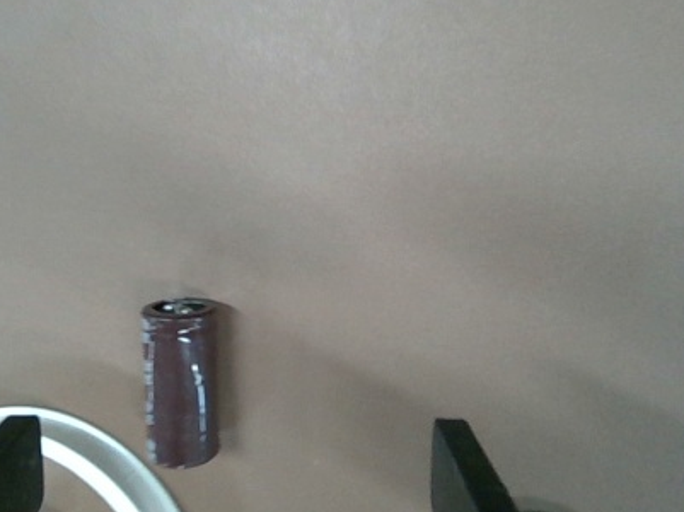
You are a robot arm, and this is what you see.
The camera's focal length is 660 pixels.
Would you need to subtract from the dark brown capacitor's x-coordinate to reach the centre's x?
no

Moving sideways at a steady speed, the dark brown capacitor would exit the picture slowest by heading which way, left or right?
right

